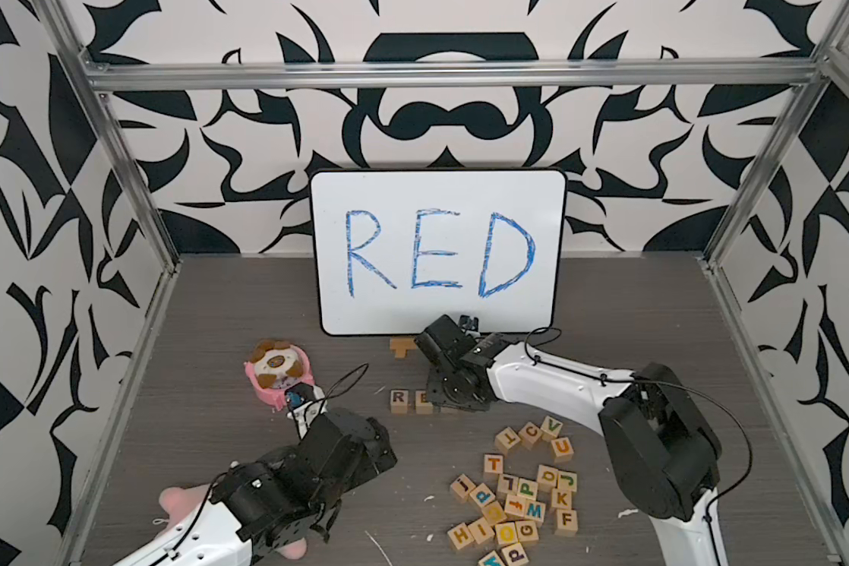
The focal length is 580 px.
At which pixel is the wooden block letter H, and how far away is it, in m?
(460, 534), 0.840 m
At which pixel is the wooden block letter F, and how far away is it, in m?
(567, 525), 0.850 m
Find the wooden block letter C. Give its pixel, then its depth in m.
(531, 434), 0.938 m
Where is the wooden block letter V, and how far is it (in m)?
(547, 433), 0.948 m
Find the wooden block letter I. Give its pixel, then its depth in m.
(481, 531), 0.842 m
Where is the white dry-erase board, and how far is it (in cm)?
(394, 253), 97.4 cm
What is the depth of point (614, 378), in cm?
59.1
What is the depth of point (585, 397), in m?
0.59
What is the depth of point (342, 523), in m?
0.87
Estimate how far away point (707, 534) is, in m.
0.59
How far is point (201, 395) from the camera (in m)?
1.01
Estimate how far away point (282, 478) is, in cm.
60.3
